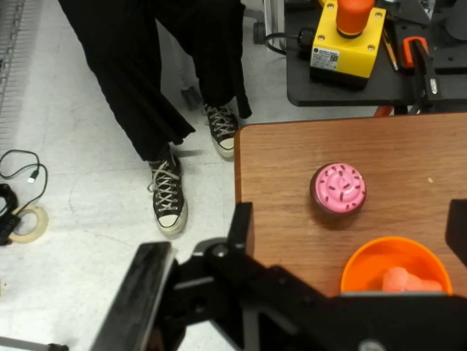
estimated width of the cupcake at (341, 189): 47 millimetres
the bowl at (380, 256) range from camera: 324 millimetres
